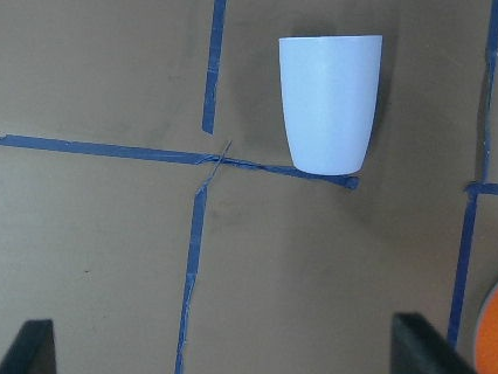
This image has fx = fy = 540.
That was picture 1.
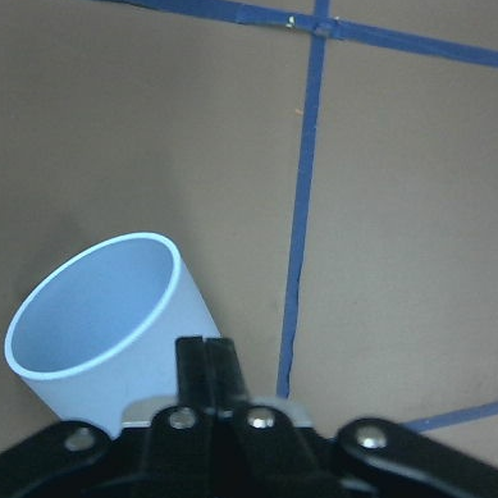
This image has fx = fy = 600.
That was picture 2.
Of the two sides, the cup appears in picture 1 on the right.
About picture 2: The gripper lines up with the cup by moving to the left.
